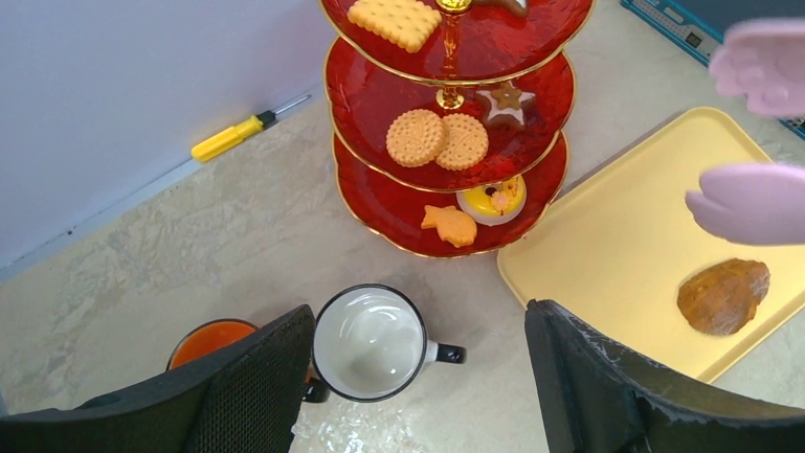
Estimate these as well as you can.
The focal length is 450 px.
<question>With pixel rows counted downward from the top edge, which has the larger row number, the tan biscuit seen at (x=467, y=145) or the white mug seen at (x=374, y=347)?
Options: the white mug | the tan biscuit</question>
<answer>the white mug</answer>
<question>Which direction, left or right from the camera's perspective, does the orange mug seen at (x=217, y=334) travel if someone pushes it directly away from the tan biscuit?
Options: left | right</question>
<answer>left</answer>
<question>To keep the yellow tray seen at (x=615, y=248) in view, which half of the photo should you cover, the right or left?
Options: right | left</question>
<answer>left</answer>
